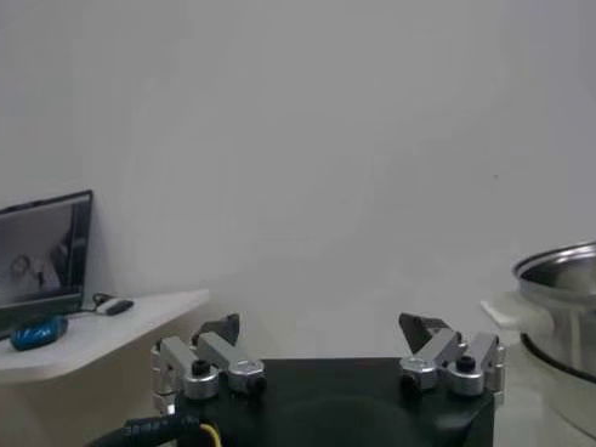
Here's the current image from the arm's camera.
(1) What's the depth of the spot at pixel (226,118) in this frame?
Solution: about 74.5 cm
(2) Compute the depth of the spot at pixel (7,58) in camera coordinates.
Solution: about 85.6 cm
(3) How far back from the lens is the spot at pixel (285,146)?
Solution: about 72.0 cm
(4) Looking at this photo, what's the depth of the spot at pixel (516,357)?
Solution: about 38.8 cm
